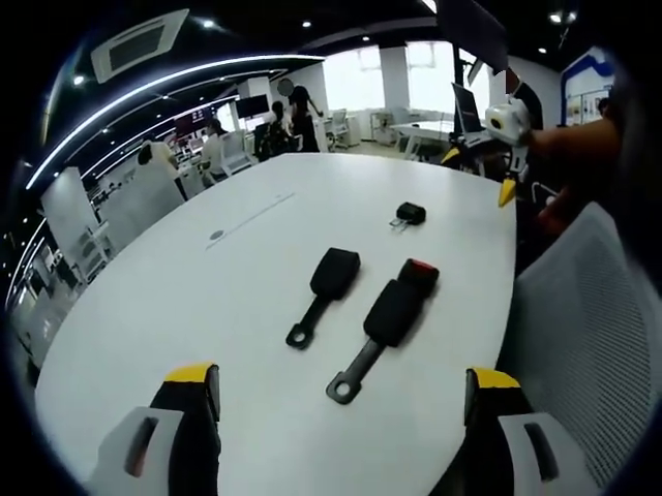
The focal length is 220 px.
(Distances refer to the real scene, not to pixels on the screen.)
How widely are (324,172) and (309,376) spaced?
668mm

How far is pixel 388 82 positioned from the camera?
3.238 m

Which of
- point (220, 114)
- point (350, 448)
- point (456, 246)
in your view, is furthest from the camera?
point (220, 114)

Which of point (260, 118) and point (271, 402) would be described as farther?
point (260, 118)

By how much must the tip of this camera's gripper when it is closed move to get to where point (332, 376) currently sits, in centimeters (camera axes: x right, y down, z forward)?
(-1.4, 6.1, 9.6)

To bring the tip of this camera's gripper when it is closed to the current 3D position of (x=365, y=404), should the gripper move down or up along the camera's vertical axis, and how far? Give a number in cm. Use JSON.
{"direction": "down", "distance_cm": 8.0}

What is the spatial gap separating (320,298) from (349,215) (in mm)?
228

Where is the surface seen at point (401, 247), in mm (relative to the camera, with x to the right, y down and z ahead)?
(100, -29, 355)

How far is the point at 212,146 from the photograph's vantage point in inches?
78.76

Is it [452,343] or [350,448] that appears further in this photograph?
[452,343]

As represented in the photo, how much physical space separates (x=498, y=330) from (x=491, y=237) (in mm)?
211

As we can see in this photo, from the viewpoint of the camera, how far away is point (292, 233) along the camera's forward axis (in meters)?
0.429

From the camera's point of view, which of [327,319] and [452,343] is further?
[327,319]

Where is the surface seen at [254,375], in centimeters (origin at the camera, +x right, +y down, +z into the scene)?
(-10.2, 12.9, 21.7)

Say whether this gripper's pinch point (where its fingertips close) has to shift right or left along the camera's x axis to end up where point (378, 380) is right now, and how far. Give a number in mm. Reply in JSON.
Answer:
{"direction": "right", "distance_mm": 34}

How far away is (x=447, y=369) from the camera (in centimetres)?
19.7

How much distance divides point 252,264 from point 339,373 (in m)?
0.254

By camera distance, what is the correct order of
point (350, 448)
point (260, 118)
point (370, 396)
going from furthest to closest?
point (260, 118) → point (370, 396) → point (350, 448)

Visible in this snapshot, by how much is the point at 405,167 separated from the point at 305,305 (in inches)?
23.69

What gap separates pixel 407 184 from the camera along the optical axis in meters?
0.556

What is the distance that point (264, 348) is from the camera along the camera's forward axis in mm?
245

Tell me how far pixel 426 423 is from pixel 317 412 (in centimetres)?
10.9

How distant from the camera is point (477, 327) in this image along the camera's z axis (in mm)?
226

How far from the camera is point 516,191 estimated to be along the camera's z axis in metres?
0.245

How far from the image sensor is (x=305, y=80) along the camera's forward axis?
3.872 meters

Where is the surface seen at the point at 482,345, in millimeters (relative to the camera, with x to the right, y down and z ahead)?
(165, 95, 207)

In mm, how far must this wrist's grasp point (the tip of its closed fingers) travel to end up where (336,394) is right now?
105
